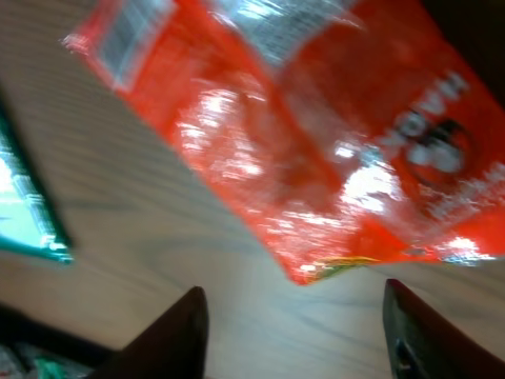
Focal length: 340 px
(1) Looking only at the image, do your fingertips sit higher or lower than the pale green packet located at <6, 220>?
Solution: Lower.
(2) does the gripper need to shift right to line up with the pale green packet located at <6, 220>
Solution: No.
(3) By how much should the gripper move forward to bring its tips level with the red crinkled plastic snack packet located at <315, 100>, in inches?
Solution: Roughly 1.0in.
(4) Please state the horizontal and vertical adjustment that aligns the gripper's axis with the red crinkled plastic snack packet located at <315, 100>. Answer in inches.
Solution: 0.3in right, 2.1in up.
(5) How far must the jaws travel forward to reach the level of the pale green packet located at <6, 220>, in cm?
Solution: Roughly 11.0cm.
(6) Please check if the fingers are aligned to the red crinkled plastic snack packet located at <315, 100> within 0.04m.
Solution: No.
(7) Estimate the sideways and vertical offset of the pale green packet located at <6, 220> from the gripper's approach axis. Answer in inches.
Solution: 6.9in left, 1.4in down.
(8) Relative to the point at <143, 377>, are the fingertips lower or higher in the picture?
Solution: Higher.
